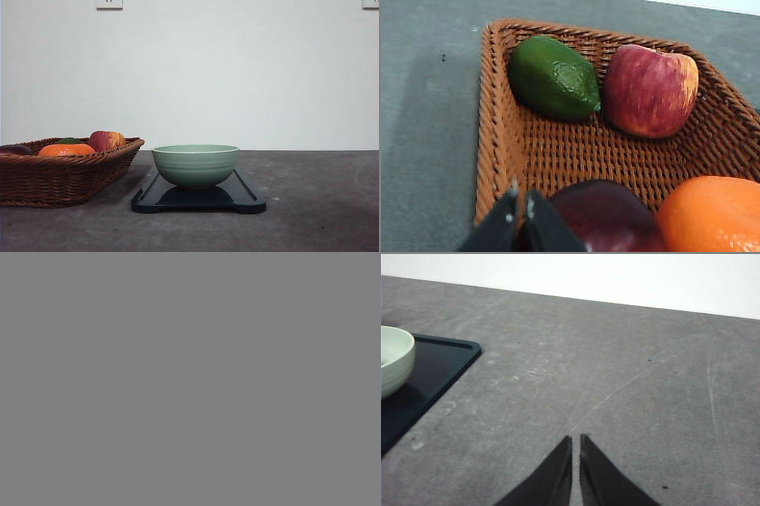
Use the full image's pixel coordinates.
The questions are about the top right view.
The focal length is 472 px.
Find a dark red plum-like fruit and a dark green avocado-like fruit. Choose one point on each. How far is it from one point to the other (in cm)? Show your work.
Dark red plum-like fruit: pixel (612, 229), depth ~ 20.8 cm
Dark green avocado-like fruit: pixel (554, 78), depth ~ 35.7 cm
Gap in the image plane ~ 7.2 cm
Depth gap = 35.7 - 20.8 = 14.9 cm
Total distance = sqrt(gap in the image plane**2 + depth gap**2) = sqrt(7.2**2 + 14.9**2) = 16.5 cm
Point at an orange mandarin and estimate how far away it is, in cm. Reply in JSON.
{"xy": [739, 247], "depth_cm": 21.5}
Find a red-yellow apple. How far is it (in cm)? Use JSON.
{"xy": [652, 89], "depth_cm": 34.3}
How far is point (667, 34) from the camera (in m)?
0.636
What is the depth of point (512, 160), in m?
0.276
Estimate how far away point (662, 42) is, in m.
0.427
